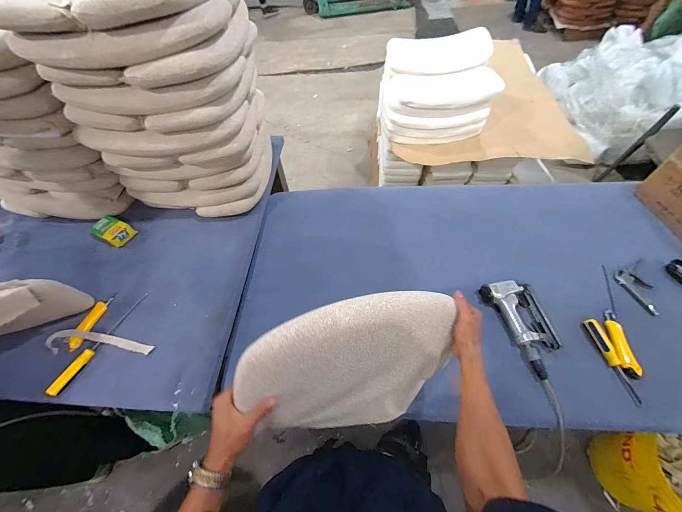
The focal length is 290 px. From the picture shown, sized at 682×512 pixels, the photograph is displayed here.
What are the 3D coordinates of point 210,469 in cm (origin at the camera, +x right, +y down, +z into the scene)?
(-18.8, 30.8, 41.4)

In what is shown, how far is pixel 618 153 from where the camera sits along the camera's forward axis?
201.5 centimetres

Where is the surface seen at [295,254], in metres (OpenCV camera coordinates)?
(-0.156, -0.004, 0.983)

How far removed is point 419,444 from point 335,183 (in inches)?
67.86

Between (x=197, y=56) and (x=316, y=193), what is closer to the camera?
(x=197, y=56)

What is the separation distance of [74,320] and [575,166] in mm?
2820

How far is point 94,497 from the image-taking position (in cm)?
128.0

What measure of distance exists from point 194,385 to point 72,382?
0.317 m

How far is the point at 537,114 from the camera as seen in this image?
1.479 metres

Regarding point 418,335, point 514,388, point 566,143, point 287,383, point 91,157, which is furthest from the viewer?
point 566,143

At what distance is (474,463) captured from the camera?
417 millimetres

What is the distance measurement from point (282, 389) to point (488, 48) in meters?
1.662

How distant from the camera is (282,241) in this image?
3.287 feet

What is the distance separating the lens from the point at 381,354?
52.1cm

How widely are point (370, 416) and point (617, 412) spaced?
570mm

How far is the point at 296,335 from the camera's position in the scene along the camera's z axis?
1.409ft

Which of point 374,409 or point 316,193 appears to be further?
point 316,193

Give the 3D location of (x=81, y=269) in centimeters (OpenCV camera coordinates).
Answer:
(-83.9, 4.2, 92.7)

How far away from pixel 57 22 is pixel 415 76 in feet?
4.172

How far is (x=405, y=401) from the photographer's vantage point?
587mm

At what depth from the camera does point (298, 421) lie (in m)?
0.504

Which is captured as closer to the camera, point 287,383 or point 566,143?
point 287,383

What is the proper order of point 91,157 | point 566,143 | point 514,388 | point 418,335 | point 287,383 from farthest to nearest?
point 566,143 > point 91,157 > point 514,388 > point 418,335 > point 287,383
